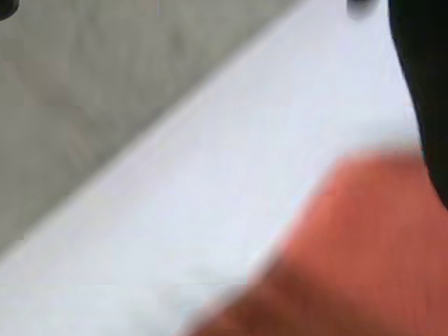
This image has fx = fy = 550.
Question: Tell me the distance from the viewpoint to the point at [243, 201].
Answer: It's 17.5 in away.

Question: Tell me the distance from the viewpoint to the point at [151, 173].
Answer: It's 23.8 in away.

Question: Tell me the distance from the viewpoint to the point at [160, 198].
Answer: It's 21.0 in away.

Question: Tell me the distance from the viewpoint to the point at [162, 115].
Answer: It's 29.9 in away.

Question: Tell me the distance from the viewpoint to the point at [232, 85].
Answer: It's 27.5 in away.

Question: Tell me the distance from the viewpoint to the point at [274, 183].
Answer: It's 17.3 in away.

